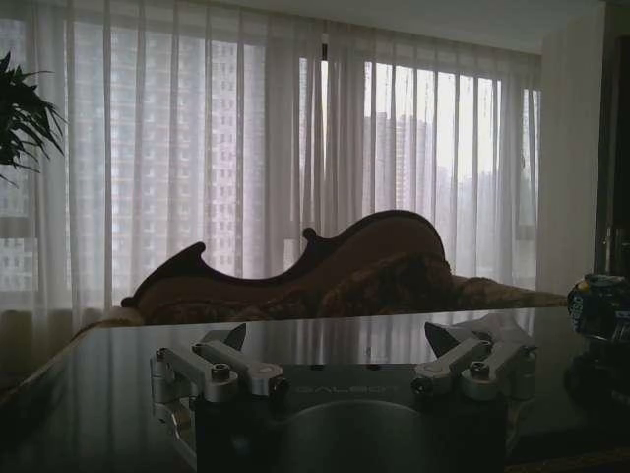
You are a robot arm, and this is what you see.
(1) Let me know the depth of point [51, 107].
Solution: Roughly 172.6 cm.
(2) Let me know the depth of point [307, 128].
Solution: Roughly 261.0 cm.
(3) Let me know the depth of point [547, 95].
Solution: Roughly 246.5 cm.
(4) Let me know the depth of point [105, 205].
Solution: Roughly 227.8 cm.
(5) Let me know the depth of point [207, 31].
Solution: Roughly 240.7 cm.
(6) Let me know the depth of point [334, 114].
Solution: Roughly 267.4 cm.
